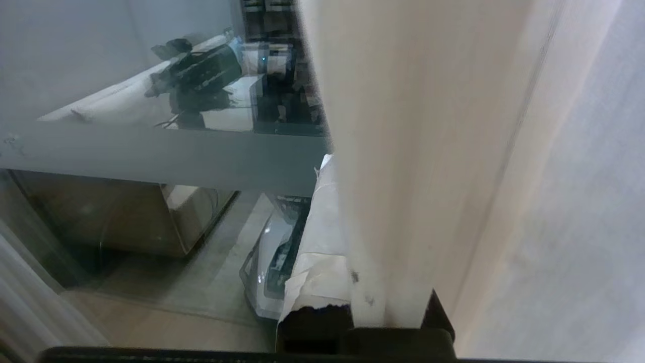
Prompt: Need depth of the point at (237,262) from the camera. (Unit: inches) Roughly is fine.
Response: 71in

